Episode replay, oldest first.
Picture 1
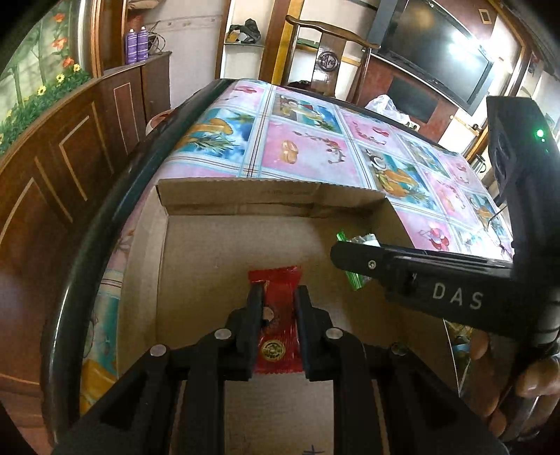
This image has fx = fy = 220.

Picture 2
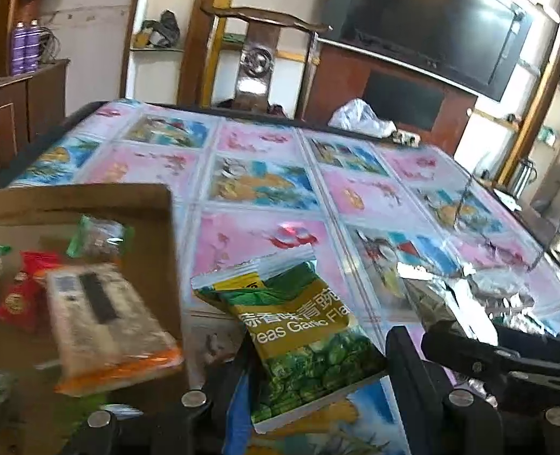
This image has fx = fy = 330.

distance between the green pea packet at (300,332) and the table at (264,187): 0.309 m
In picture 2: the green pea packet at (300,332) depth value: 0.102 m
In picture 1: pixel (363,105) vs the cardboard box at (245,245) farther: pixel (363,105)
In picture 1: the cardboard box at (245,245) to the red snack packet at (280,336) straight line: 0.078 m
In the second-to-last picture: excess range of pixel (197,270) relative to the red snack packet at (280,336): 0.038 m
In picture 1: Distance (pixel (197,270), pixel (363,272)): 0.110 m
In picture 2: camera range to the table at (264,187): 0.399 m
